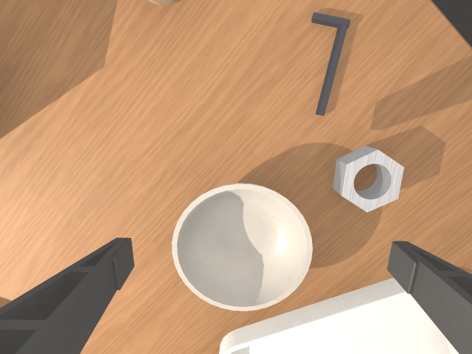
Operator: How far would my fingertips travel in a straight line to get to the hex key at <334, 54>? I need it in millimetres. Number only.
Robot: 115
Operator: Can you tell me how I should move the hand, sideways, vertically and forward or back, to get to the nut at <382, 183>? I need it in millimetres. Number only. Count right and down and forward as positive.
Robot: (77, -11, 59)
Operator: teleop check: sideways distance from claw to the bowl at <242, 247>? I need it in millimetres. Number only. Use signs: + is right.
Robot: -6
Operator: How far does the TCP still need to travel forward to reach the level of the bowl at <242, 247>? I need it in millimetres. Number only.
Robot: 64
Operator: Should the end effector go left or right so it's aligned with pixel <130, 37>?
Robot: left
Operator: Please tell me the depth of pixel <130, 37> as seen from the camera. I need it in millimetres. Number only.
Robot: 155
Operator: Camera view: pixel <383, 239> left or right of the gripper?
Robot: right
